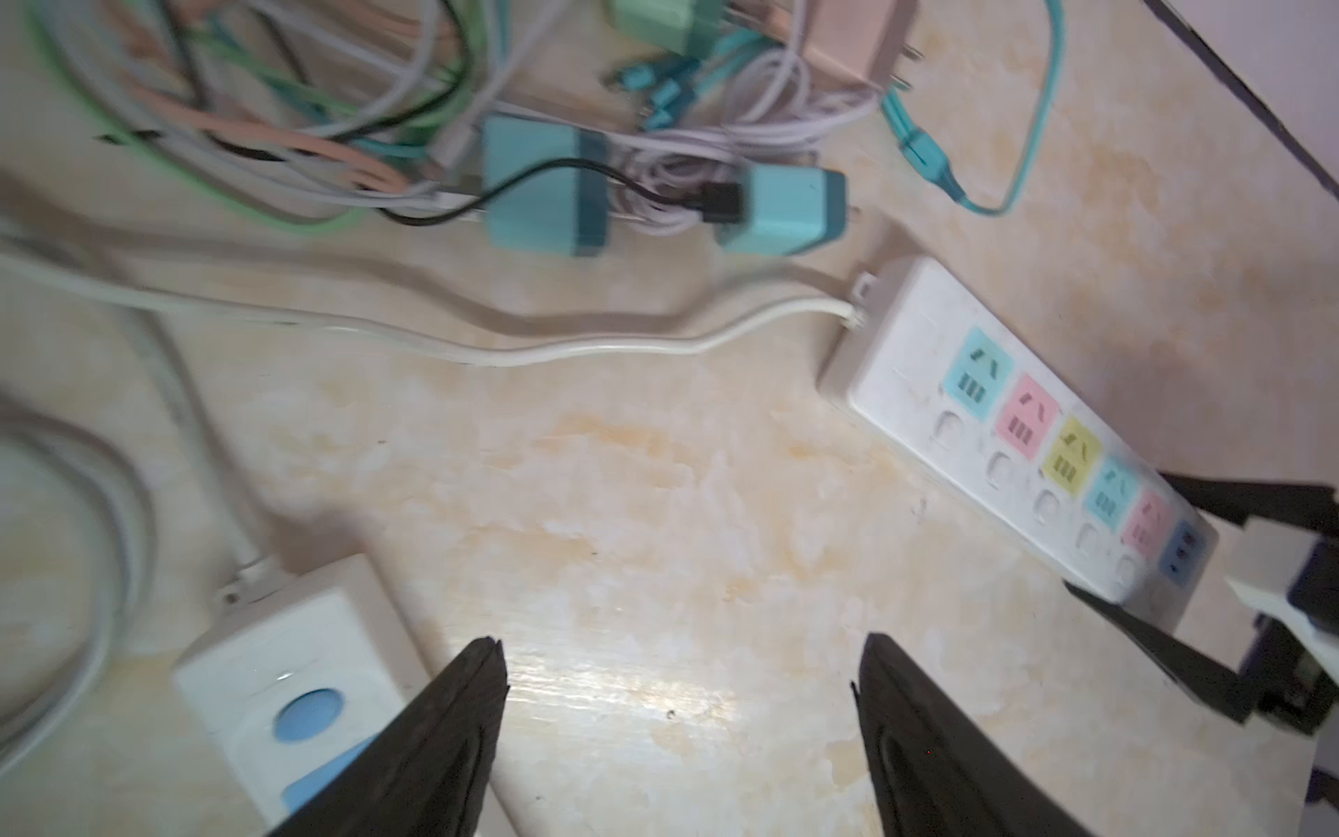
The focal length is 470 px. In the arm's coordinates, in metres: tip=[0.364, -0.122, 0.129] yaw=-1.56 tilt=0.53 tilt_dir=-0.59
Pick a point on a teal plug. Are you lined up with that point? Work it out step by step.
Teal plug: at (783, 210)
Where the gripper would land: (587, 512)
Error right in the image ≈ 0.073 m
Error up in the image ≈ 0.119 m
Image right, in the arm's axes = (cos(yaw), sin(yaw)) = (cos(-1.56), sin(-1.56)) = (0.011, -1.000)
Image up, in the arm's axes = (-sin(yaw), cos(yaw)) = (1.000, 0.011)
Move = error right × image right + error up × image up = 0.073 × (0.011, -1.000) + 0.119 × (1.000, 0.011) = (0.120, -0.072) m
New position = tip + move = (0.364, -0.122) + (0.120, -0.072) = (0.484, -0.194) m
Distance to move = √(0.120² + (-0.072)²) = 0.140 m
Lined up (within 0.02 m)? 0.140 ≥ 0.02, so no
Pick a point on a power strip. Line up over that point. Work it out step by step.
Power strip: at (1015, 434)
Where the gripper would land: (587, 512)
Error right in the image ≈ 0.222 m
Error up in the image ≈ 0.028 m
Image right, in the arm's axes = (cos(yaw), sin(yaw)) = (cos(-1.56), sin(-1.56)) = (0.011, -1.000)
Image up, in the arm's axes = (-sin(yaw), cos(yaw)) = (1.000, 0.011)
Move = error right × image right + error up × image up = 0.222 × (0.011, -1.000) + 0.028 × (1.000, 0.011) = (0.030, -0.222) m
New position = tip + move = (0.364, -0.122) + (0.030, -0.222) = (0.394, -0.344) m
Distance to move = √(0.030² + (-0.222)²) = 0.224 m
Lined up before moving (within 0.02 m)? 0.224 ≥ 0.02, so no
